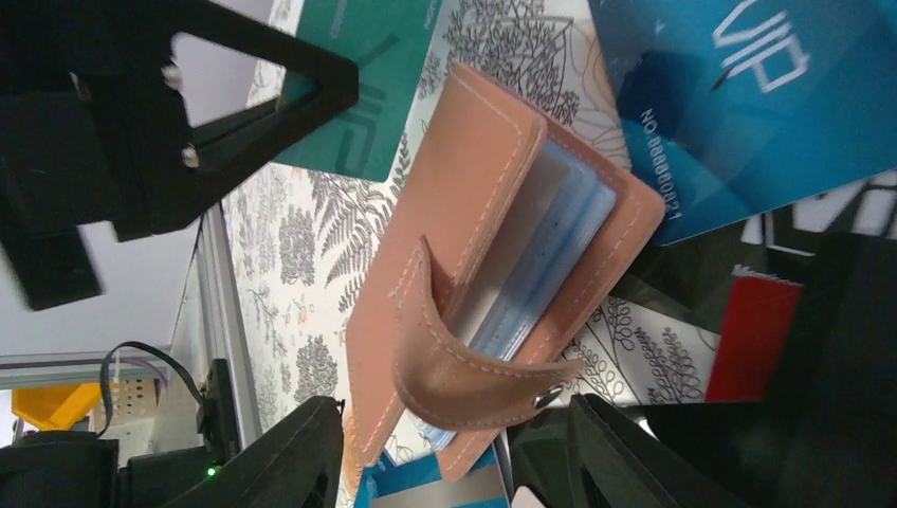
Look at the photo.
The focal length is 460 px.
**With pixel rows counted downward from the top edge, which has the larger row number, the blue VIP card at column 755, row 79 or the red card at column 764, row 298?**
the red card

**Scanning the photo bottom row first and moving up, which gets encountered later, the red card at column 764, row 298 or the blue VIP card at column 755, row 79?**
the blue VIP card

